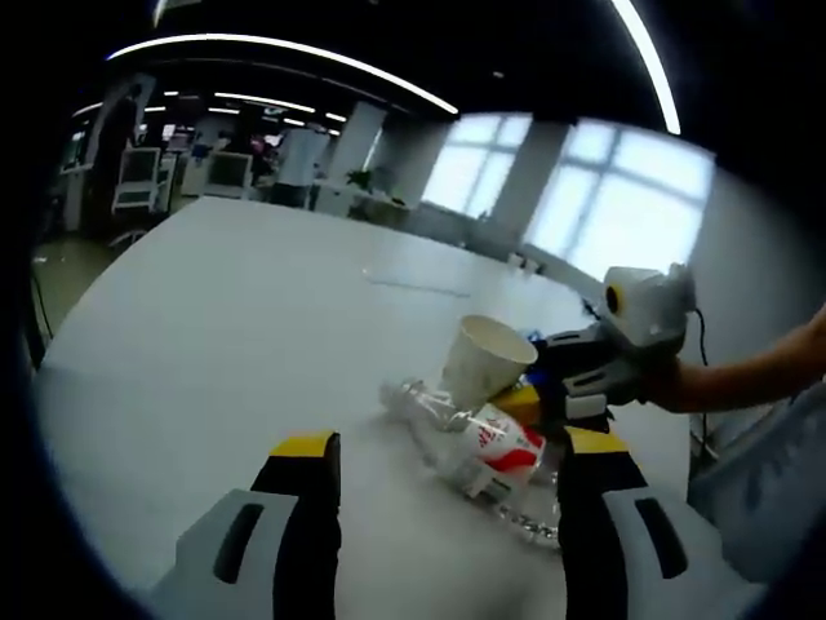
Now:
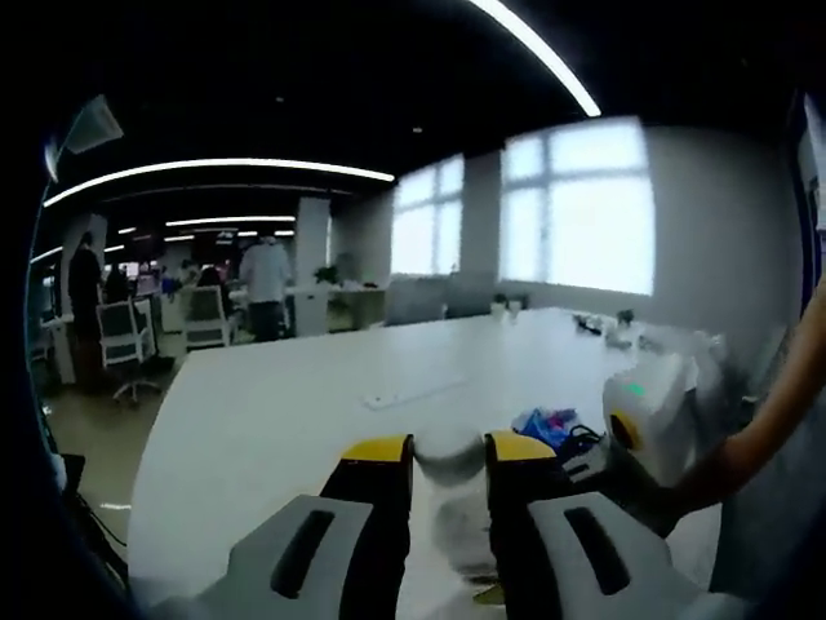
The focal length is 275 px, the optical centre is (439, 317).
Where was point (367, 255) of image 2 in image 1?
[404, 174]
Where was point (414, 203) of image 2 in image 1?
[468, 142]
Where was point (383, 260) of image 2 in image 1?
[419, 183]
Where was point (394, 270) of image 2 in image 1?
[425, 196]
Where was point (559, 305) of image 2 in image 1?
[571, 285]
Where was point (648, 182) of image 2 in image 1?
[700, 214]
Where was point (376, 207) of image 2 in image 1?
[430, 133]
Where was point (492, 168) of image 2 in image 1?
[556, 138]
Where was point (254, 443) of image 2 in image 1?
[236, 271]
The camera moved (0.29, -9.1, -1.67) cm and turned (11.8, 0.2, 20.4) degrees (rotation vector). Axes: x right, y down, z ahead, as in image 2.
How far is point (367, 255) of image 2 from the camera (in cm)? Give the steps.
In image 1: (404, 174)
Lens distortion: too large to triangulate
Depth ≈ 536.0 cm
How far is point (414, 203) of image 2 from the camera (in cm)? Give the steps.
In image 1: (468, 142)
Lens distortion: too large to triangulate
Depth ≈ 415.7 cm
